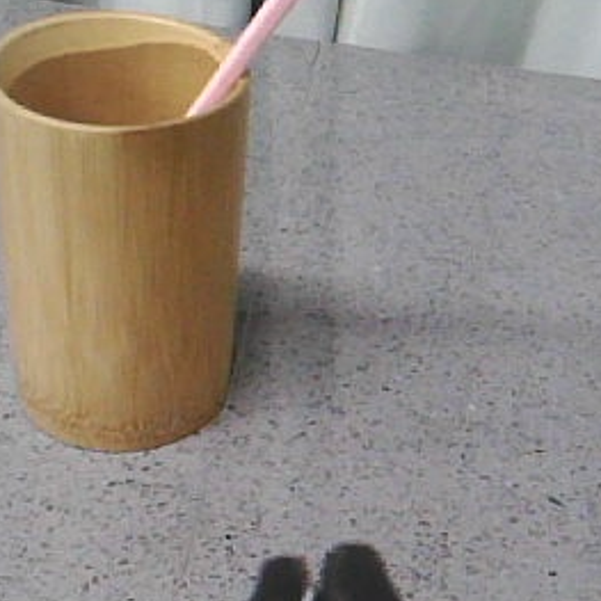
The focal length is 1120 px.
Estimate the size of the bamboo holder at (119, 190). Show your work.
Real span ≈ 14.8 cm
Edge pixels: (115, 14), (115, 449)
Apparent span = 449 - 14 = 435 px
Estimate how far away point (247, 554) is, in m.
0.365
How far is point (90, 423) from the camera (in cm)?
38.7
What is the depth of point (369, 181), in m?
0.562
